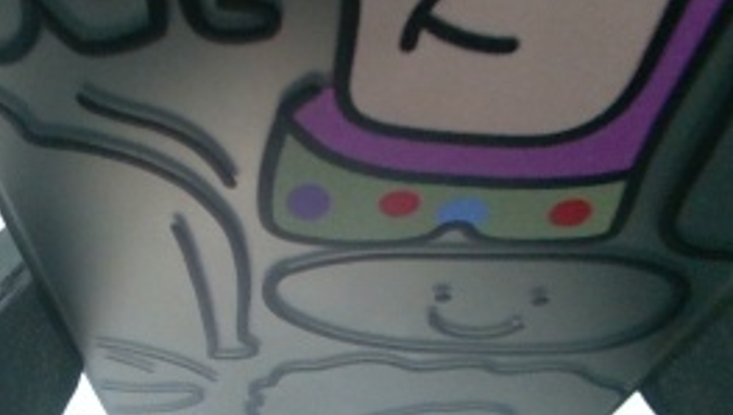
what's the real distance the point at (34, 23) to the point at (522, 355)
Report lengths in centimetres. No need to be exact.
Around 6 cm

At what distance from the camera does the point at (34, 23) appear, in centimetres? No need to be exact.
Around 4 cm

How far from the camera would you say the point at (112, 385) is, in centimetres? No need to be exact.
Around 8 cm

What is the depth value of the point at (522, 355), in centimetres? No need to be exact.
Around 7 cm

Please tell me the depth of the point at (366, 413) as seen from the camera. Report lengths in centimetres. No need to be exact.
Around 9 cm

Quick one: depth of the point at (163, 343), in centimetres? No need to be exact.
Around 7 cm

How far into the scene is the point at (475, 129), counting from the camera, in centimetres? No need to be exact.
Around 5 cm

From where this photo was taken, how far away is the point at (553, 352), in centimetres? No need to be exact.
Around 7 cm

